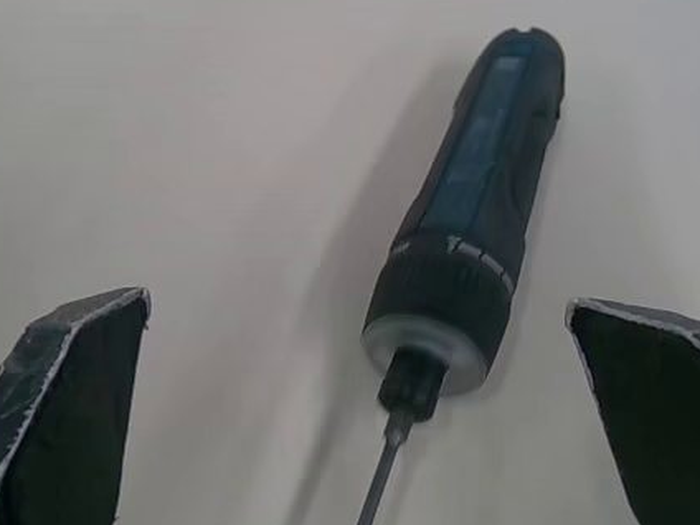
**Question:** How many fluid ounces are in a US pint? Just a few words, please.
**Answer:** 16 US fluid ounces

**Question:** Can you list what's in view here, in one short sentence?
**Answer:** An electric screwdriver lies on a pale surface between two dark gripper fingers.

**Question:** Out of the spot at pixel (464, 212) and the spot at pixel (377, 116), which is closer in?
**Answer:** the spot at pixel (464, 212)

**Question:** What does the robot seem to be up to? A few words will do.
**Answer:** Reaching to grasp a tool

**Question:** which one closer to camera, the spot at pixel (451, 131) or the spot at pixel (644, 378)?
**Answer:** the spot at pixel (644, 378)

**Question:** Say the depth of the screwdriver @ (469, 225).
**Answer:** 18.6 centimetres

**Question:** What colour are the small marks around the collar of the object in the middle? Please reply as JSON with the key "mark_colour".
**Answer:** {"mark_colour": "white"}

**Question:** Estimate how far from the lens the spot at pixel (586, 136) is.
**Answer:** 26.4 centimetres

